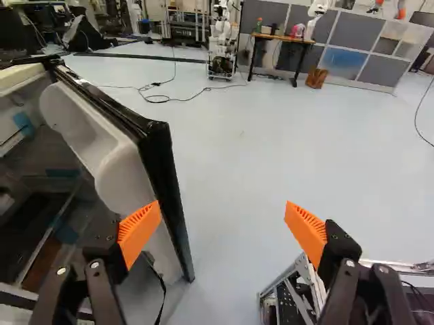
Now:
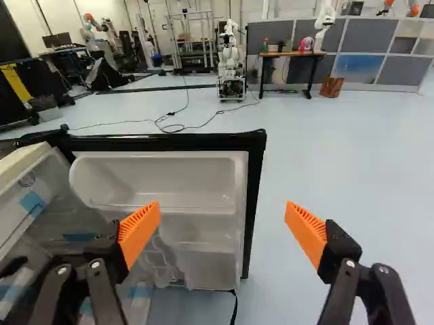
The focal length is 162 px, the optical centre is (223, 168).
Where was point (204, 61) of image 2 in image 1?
[195, 34]
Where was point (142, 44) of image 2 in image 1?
[129, 6]
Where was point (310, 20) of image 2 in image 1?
[304, 7]
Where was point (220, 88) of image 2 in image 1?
[209, 64]
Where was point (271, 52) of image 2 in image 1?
[264, 34]
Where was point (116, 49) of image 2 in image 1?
[99, 8]
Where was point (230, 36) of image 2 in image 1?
[223, 9]
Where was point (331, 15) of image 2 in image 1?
[324, 4]
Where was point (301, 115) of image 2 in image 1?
[284, 101]
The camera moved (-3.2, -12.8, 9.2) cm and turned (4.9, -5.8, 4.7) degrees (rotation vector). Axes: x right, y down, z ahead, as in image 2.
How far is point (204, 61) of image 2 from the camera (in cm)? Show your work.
In image 1: (195, 34)
Lens distortion: small
Corrected for the turn = (195, 34) rotated by (-4.9, 5.8, -4.7) degrees = (203, 59)
Shift in y = 59 - 61 = -2 px, too small to triangulate
Estimated depth: about 521.5 cm
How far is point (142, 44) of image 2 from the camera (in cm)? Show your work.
In image 1: (129, 6)
Lens distortion: too large to triangulate
Estimated depth: about 628.0 cm
